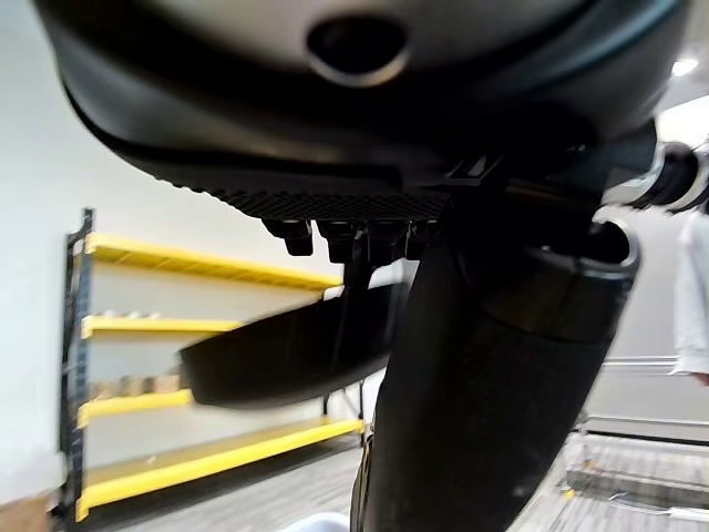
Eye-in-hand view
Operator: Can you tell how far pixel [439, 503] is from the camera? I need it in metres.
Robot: 0.077 meters.
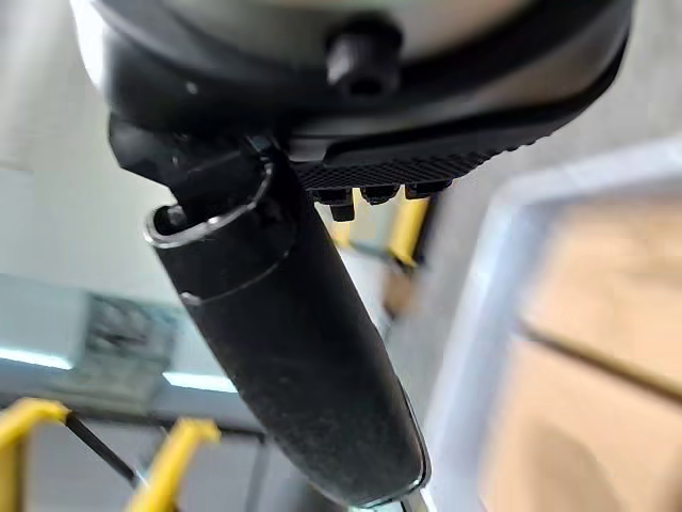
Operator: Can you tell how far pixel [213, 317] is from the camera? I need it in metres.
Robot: 0.061 meters.
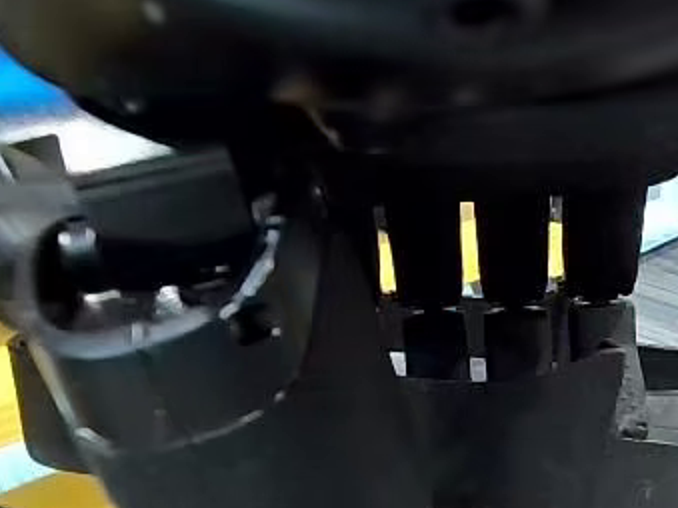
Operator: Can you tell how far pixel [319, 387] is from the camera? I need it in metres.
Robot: 0.063 meters.
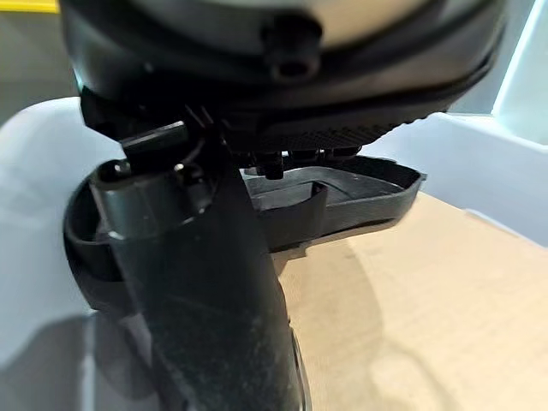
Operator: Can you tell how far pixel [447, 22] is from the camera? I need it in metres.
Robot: 0.044 meters.
